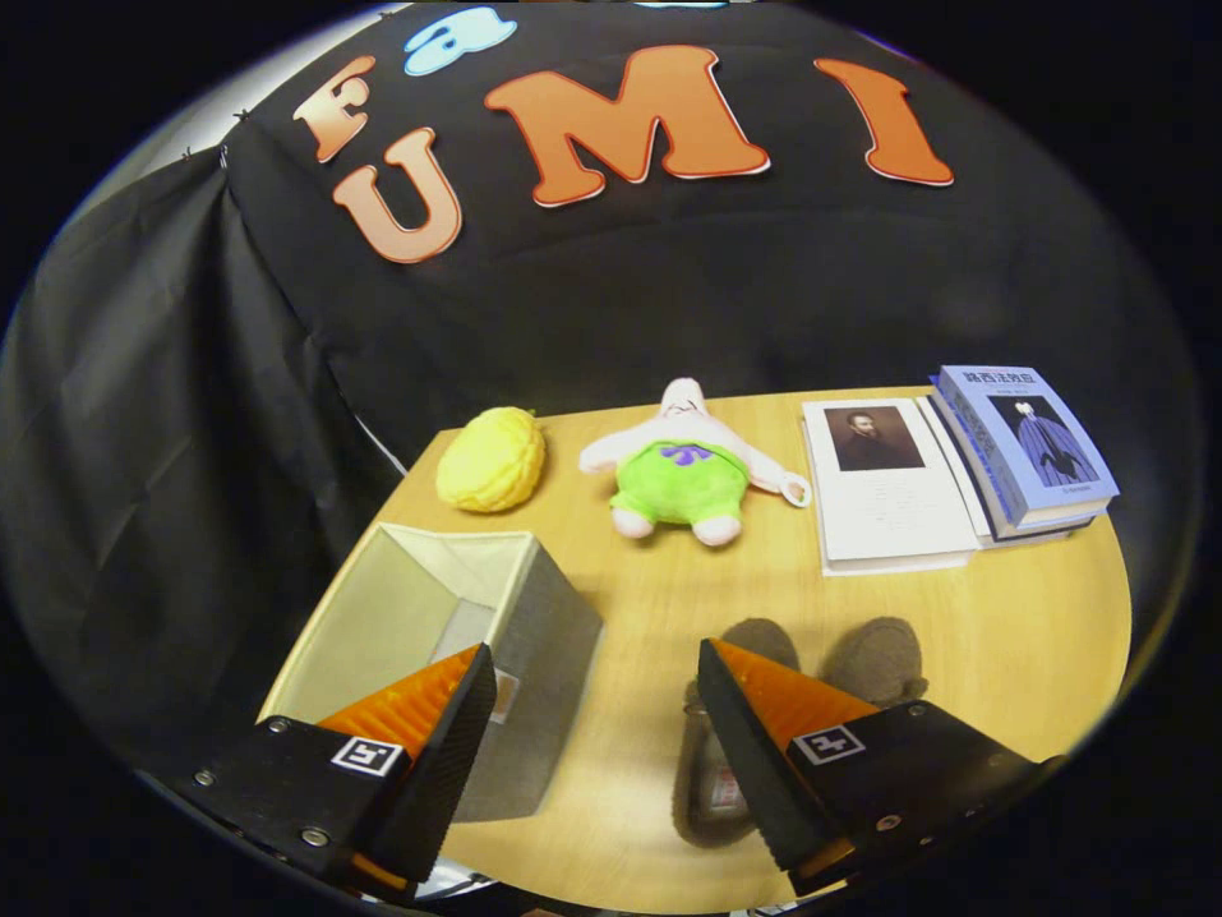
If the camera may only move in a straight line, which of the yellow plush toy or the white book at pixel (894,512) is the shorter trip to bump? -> the white book
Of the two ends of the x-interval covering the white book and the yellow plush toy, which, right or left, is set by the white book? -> right
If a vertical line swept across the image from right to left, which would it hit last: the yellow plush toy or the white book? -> the yellow plush toy
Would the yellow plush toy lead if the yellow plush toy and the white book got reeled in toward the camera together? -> no
